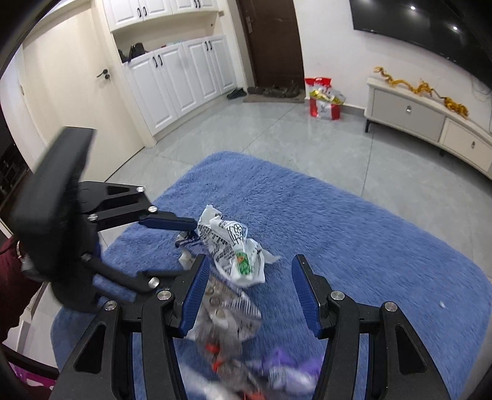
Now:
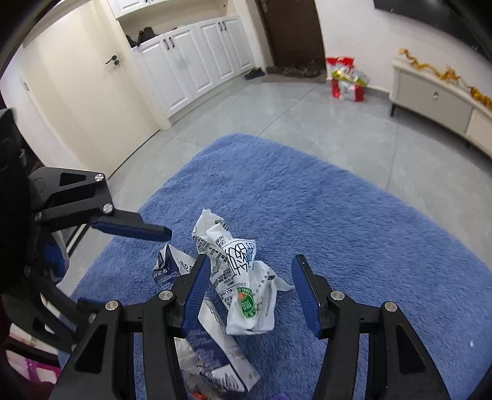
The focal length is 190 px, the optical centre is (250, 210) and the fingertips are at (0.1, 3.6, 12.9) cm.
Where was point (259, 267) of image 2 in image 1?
[251, 242]
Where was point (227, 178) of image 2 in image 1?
[219, 186]
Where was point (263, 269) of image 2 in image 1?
[254, 244]
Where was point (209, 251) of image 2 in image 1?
[211, 236]
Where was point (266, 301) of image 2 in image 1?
[257, 267]
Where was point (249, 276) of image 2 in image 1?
[243, 247]
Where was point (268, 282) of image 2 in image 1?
[257, 254]
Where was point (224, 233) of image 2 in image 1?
[223, 221]
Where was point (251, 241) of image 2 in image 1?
[244, 224]
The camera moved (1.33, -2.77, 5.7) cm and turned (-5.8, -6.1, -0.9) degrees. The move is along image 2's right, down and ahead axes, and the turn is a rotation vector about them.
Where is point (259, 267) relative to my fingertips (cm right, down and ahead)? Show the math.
In image 1: (251, 242)
Lens distortion: small
With the camera's turn undone = (251, 242) rotated by (5.8, 6.1, 0.9) degrees = (271, 223)
Shift in y = 223 - 267 = -44 px
Pixels from centre = 223 - 210 = 13 px
Depth = (focal length * move down - pixels from centre * move ahead) / shift = (190 * (-2.77) - 13 * 5.7) / (-44) = (-526.3 - 74.1) / (-44) = -600.4 / (-44) = 13.6 cm
Right of the camera = (x - centre x) * depth / focal length = (259 - 250) * 13.6 / 190 = 0.6 cm
Down from the camera = (y - centre y) * depth / focal length = (267 - 210) * 13.6 / 190 = 4.1 cm
Offset = (right, down, depth) - fingertips = (0.6, 4.1, 13.6) - (0.1, 3.6, 12.9) = (0.5, 0.5, 0.7) cm
Between the fingers? maybe
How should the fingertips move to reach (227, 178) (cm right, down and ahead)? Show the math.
In image 1: (219, 186)
Lens distortion: small
With the camera's turn undone = (219, 186) rotated by (5.8, 6.1, 0.9) degrees = (240, 166)
Shift in x = 240 - 227 = 13 px
Pixels from centre = 240 - 250 = -10 px
Depth = (focal length * move right - pixels from centre * move ahead) / shift = (190 * 1.33 - (-10) * 5.7) / 13 = (252.7 - (-57)) / 13 = 309.7 / 13 = 23.8 cm
Right of the camera = (x - centre x) * depth / focal length = (227 - 250) * 23.8 / 190 = -2.9 cm
Down from the camera = (y - centre y) * depth / focal length = (178 - 210) * 23.8 / 190 = -4.0 cm
Offset = (right, down, depth) - fingertips = (-2.9, -4.0, 23.8) - (0.1, 3.6, 12.9) = (-3.0, -7.6, 10.9) cm
Between the fingers? no
